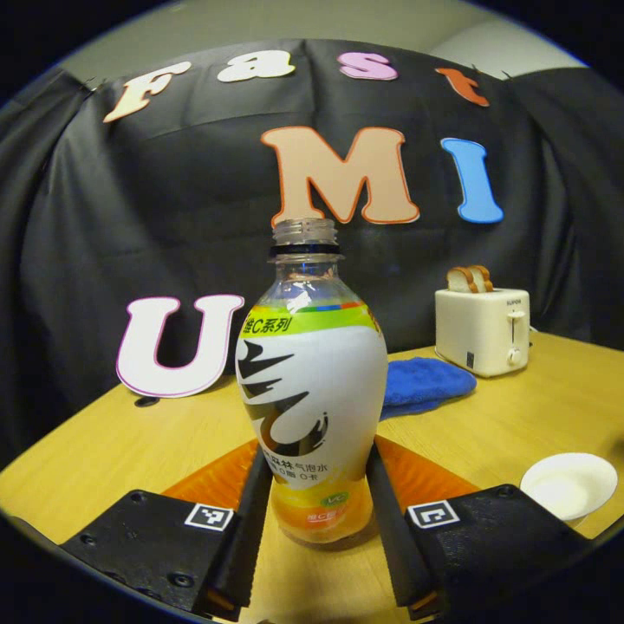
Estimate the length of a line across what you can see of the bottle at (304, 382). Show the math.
True size ≈ 5.3 cm
Edge pixels: (237, 382), (386, 382)
Size in the image = 386 - 237 = 149 px
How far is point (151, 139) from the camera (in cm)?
47.4
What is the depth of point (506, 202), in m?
0.60
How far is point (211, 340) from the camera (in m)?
0.54
